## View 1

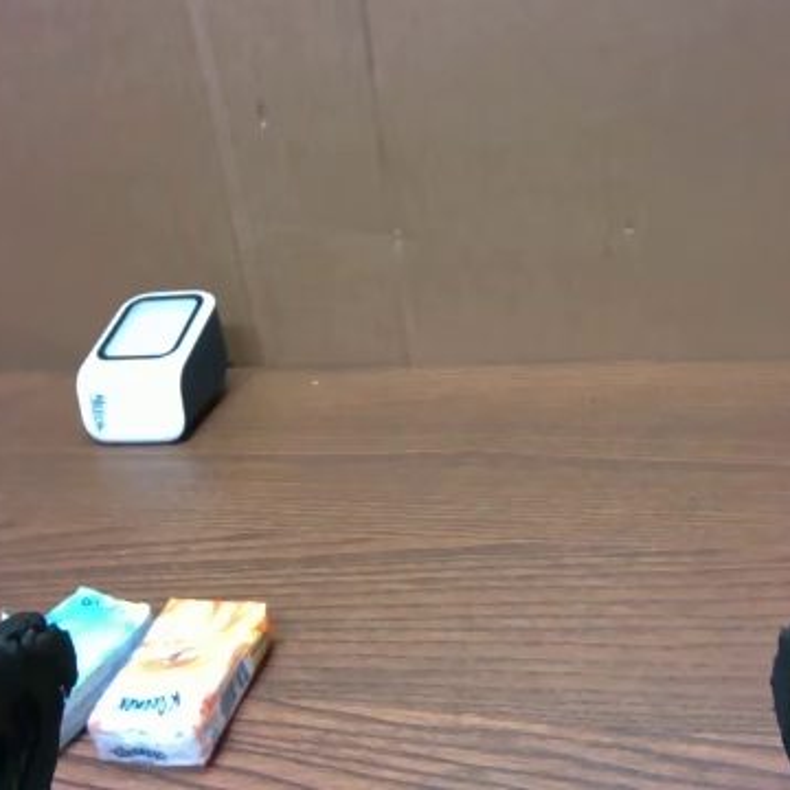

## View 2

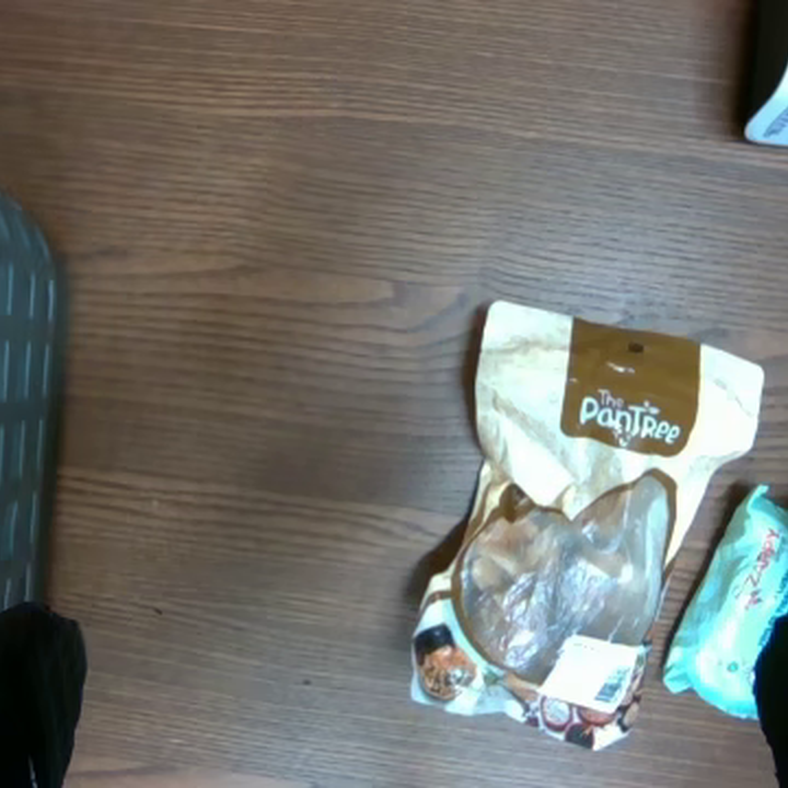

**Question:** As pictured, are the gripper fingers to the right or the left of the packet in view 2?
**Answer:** left

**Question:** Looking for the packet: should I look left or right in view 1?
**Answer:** left

